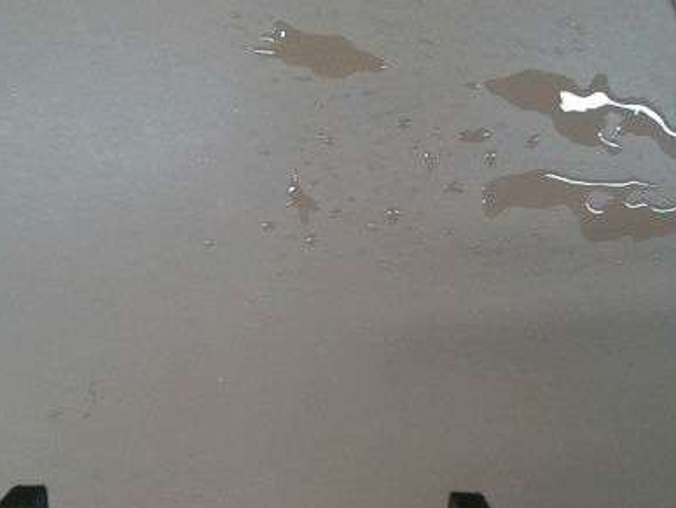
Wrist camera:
Need depth of the point at (486, 14) from the camera. Reply in plain English. Roughly 0.614 meters.
Depth estimate for the point at (448, 402), please. Reply in plain English. It's about 0.657 meters away.
What's the distance to the point at (390, 503) from the camera position? Reply in plain English. Roughly 0.668 meters from the viewpoint.
